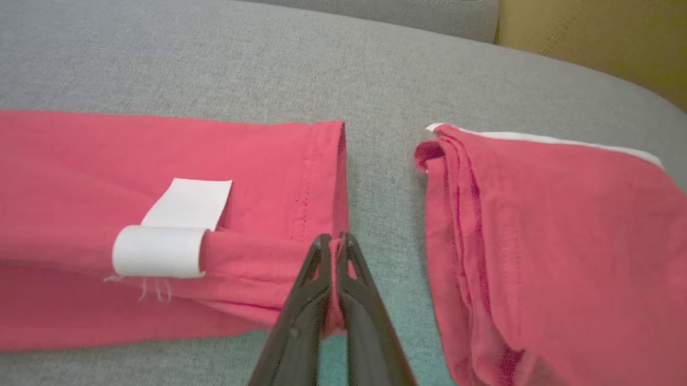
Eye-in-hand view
Guess how far the point at <50, 230> is from the lens. I need it in centimeters. Number only.

9.4

Can you tell how far the white label located at <173, 231> is from the camera? I need it in centimeters. Number only.

9.3

Tell me the distance between the white label located at <173, 231> and the point at <50, 230>. I need it in centimeters. Number only.

4.6

